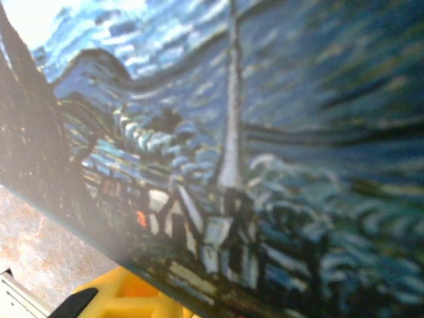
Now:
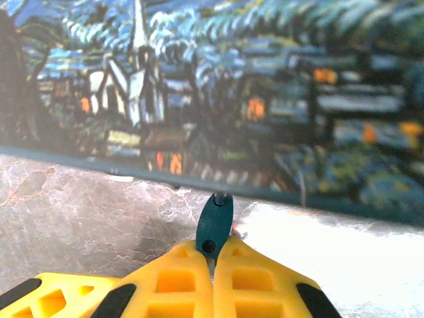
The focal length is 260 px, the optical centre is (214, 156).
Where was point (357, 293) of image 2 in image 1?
out of view
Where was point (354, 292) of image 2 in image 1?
out of view
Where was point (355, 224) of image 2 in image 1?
out of view
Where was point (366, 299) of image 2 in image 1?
out of view
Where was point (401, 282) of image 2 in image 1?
out of view
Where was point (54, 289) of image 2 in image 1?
out of view
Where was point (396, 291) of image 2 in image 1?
out of view
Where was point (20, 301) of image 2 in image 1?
out of view
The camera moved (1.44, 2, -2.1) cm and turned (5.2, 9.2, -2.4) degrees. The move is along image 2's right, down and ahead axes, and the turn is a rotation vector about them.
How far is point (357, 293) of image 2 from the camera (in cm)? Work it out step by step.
In image 1: out of view, so can't triangulate
Depth by eye ≈ 11.1 cm
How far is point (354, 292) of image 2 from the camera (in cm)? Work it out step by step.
In image 1: out of view, so can't triangulate
Depth by eye ≈ 11.1 cm
